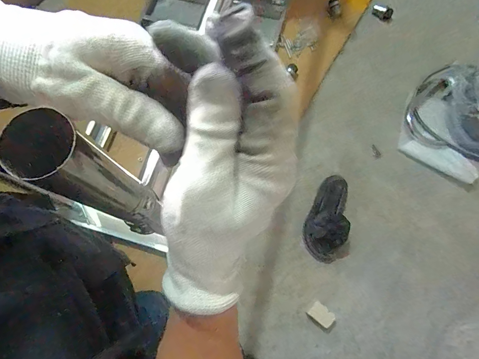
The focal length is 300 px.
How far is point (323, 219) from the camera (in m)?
0.807
